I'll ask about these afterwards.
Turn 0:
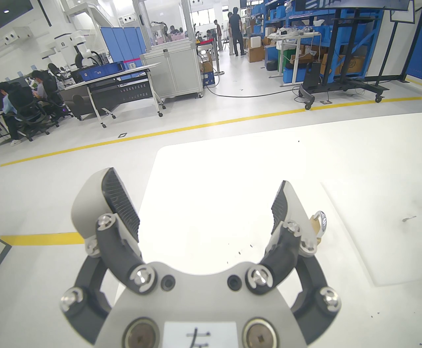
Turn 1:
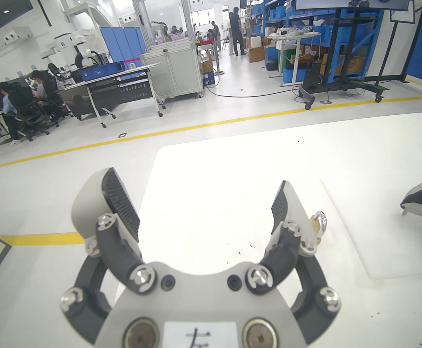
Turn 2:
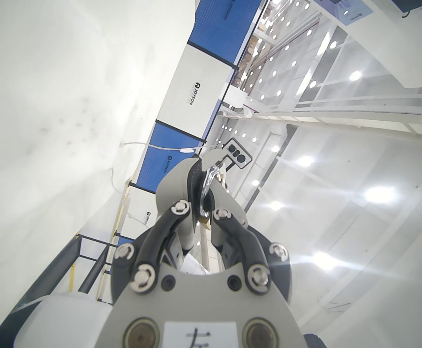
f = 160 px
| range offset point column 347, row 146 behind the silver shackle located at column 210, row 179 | 3000 millimetres |
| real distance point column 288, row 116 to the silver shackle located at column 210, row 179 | 4848 millimetres |
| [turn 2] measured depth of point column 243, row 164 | 323 millimetres |
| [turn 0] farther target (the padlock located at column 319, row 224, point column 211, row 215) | point column 211, row 215 |
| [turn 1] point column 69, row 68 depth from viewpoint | 2915 millimetres |
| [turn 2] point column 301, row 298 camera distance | 3189 millimetres |
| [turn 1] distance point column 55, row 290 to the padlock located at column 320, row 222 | 1436 millimetres |
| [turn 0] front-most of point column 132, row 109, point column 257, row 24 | point column 132, row 109 |
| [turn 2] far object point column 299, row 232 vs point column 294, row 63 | point column 294, row 63 |
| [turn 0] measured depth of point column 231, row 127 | 2025 millimetres |
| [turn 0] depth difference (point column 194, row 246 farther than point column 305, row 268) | 210 millimetres |
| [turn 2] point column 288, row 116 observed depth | 4136 millimetres |
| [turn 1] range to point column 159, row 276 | 61 millimetres |
